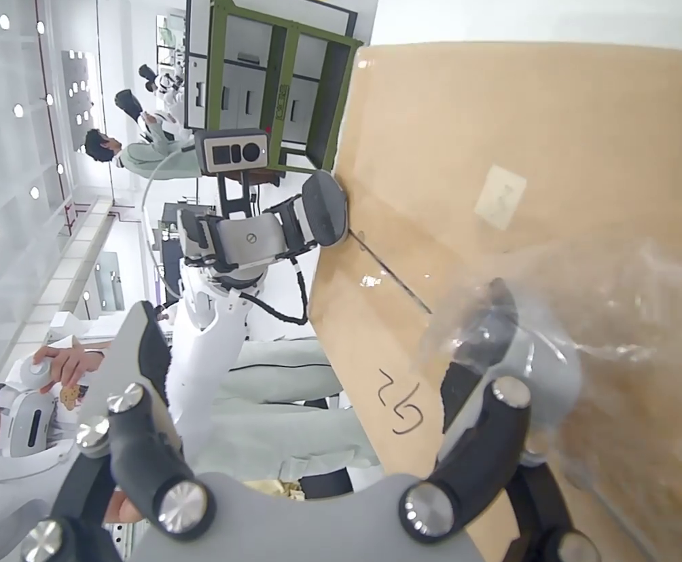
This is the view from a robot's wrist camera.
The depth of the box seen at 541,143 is 11.7 cm.
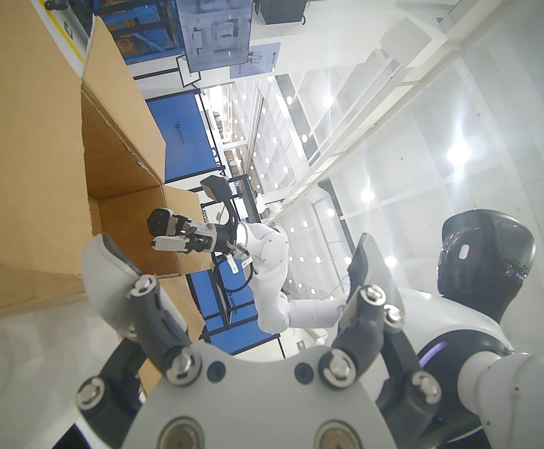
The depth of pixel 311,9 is 314.0 cm.
